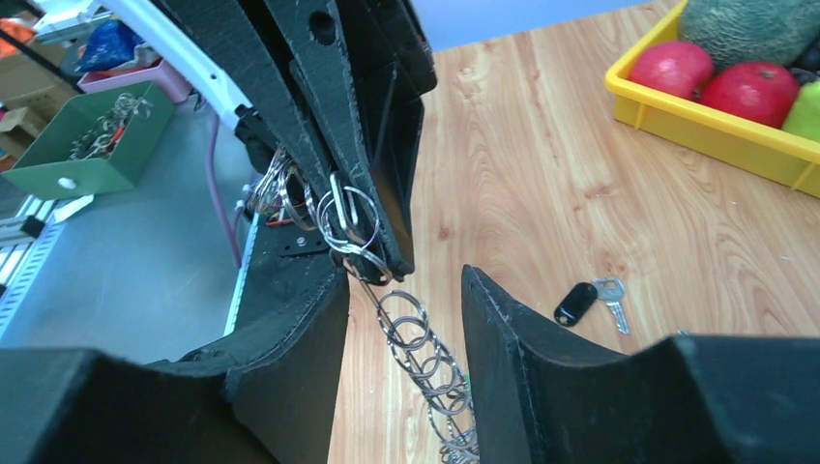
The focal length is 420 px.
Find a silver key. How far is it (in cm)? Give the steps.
Pixel: (610, 285)
Edge pixels: (605, 278), (629, 333)
Apparent span = sqrt((629 - 605)^2 + (333 - 278)^2) = 60 px
Real span ≈ 5.2 cm
Distance from the camera = focal length * real span / apparent span = 420 * 5.2 / 60 = 36.4 cm
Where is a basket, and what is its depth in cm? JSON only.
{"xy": [778, 155], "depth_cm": 36.5}
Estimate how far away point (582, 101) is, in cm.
51.4
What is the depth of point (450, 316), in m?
0.399
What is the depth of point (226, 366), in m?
0.064
